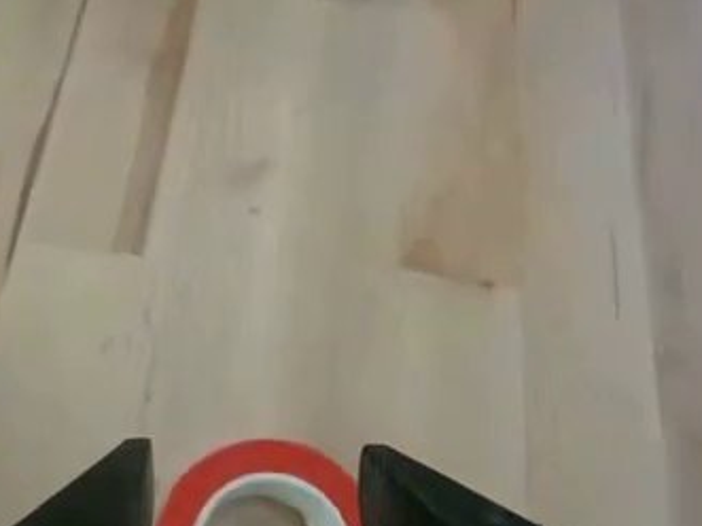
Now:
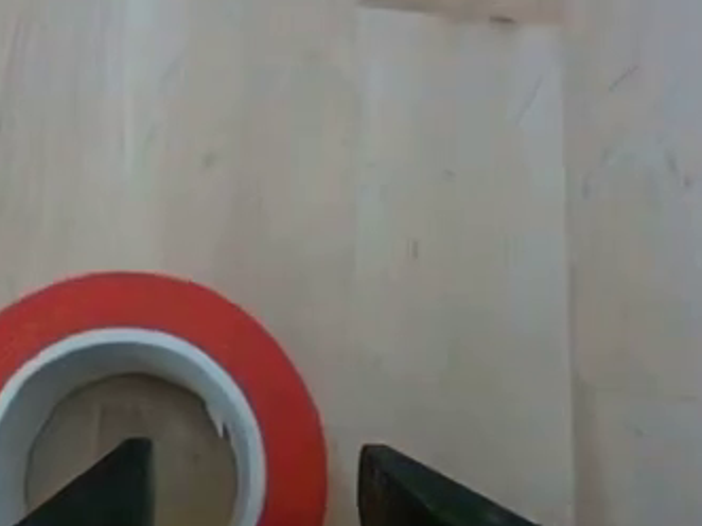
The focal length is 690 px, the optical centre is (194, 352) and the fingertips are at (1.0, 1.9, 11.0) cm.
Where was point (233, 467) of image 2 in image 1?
out of view
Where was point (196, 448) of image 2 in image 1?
out of view
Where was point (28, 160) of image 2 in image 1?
[194, 355]
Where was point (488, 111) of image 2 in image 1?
[478, 344]
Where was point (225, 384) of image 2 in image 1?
[329, 509]
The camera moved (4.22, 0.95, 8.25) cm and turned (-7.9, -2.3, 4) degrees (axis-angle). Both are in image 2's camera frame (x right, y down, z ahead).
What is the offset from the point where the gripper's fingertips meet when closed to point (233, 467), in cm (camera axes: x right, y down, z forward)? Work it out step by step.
In image 1: out of view, so can't triangulate
Depth by eye ≈ 12.7 cm
Right of the camera = (x − centre x) × depth ÷ focal length = (233 − 194) × 12.7 ÷ 690 = 0.7 cm
Down from the camera = (y − centre y) × depth ÷ focal length = (467 − 352) × 12.7 ÷ 690 = 2.1 cm
From the fingertips = (right, down, depth) − fingertips = (0.7, 2.1, 12.7) − (1.0, 1.9, 11.0) = (-0.3, 0.2, 1.7) cm
Would closing now pinch that exact spot? no
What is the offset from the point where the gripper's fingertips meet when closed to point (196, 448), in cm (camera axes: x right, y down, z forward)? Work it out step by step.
In image 1: out of view, so can't triangulate
Depth by eye ≈ 12.8 cm
Right of the camera = (x − centre x) × depth ÷ focal length = (196 − 194) × 12.8 ÷ 690 = 0.0 cm
Down from the camera = (y − centre y) × depth ÷ focal length = (448 − 352) × 12.8 ÷ 690 = 1.8 cm
From the fingertips = (right, down, depth) − fingertips = (0.0, 1.8, 12.8) − (1.0, 1.9, 11.0) = (-1.0, -0.1, 1.8) cm
Would closing now pinch that exact spot? no
